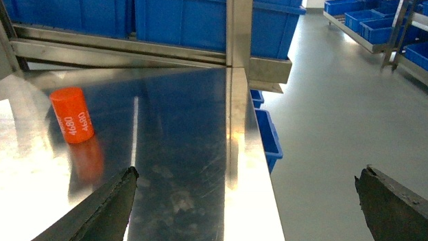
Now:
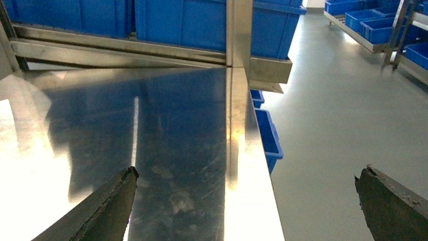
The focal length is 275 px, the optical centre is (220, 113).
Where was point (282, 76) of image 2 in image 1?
[281, 76]
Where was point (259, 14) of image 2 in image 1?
[259, 14]
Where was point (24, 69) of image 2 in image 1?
[24, 68]
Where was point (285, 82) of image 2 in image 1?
[285, 82]
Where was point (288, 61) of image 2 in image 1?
[288, 61]
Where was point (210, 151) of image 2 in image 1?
[210, 151]
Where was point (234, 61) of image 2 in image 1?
[234, 61]
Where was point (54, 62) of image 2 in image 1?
[54, 62]
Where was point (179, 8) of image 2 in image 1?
[179, 8]
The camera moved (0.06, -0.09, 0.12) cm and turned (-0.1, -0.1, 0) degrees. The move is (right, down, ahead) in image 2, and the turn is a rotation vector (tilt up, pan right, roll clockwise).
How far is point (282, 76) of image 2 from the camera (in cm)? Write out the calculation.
Match in image 1: (281, 76)
Lens distortion: small
Corrected for the turn = (281, 76) rotated by (0.1, 0.1, 0) degrees = (282, 75)
Disparity in y = 75 - 76 = -1 px, too small to triangulate
Estimated depth: about 82.0 cm
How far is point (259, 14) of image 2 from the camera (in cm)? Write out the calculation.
Match in image 1: (259, 14)
Lens distortion: small
Corrected for the turn = (259, 14) rotated by (0.1, 0.1, 0) degrees = (260, 13)
Disparity in x = 260 - 259 = 1 px, too small to triangulate
Estimated depth: about 75.8 cm
